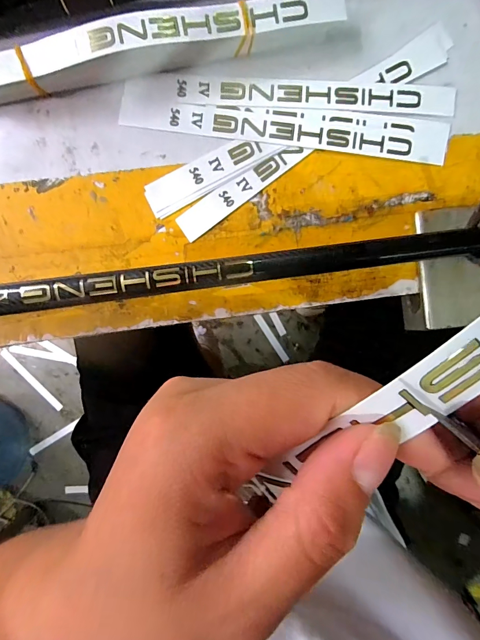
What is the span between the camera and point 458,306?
24.6cm

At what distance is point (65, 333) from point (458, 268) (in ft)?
0.94

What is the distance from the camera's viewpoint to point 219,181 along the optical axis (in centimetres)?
24.2

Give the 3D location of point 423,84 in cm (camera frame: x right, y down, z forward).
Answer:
(13.0, -16.6, 24.2)

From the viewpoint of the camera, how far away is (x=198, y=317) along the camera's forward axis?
0.25 metres

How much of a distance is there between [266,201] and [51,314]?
0.568ft

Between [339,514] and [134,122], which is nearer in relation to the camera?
[339,514]

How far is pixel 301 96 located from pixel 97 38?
0.14 meters

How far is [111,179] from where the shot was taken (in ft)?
0.79

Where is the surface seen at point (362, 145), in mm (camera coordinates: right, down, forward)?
(86, -123, 242)

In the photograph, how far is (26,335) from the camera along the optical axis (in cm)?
24.4

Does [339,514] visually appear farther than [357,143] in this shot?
No

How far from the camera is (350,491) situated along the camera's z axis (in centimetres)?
8.3

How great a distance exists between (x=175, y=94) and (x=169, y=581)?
0.888ft

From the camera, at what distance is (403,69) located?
240 millimetres

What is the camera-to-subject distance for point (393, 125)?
242mm

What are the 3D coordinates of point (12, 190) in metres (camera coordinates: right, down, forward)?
(-0.159, -0.090, 0.239)

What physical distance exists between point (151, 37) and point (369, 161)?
0.535ft

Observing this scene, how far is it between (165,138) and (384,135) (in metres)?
0.15

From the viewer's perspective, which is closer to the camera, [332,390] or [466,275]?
[332,390]

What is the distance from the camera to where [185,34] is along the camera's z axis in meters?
0.21
